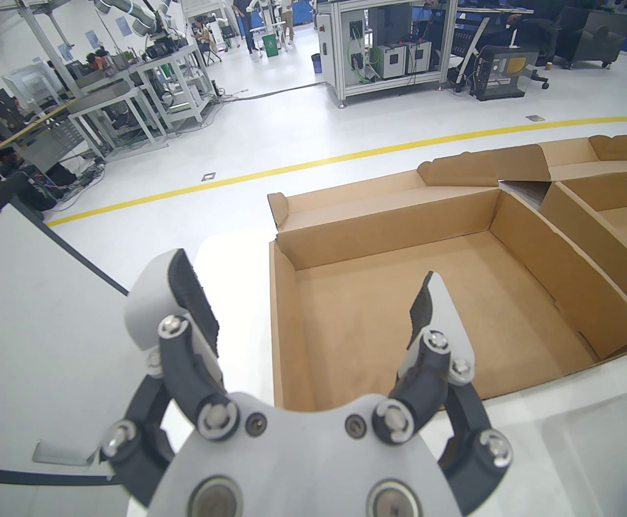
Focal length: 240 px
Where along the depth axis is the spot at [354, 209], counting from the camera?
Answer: Its depth is about 36.6 centimeters.
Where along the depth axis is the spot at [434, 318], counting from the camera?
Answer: Its depth is about 9.3 centimeters.
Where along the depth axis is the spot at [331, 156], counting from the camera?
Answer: Its depth is about 204.0 centimeters.
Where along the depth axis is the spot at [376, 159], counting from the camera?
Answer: Its depth is about 188.7 centimeters.
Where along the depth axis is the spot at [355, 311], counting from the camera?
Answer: Its depth is about 29.3 centimeters.
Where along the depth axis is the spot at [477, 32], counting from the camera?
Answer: Its depth is about 211.2 centimeters.
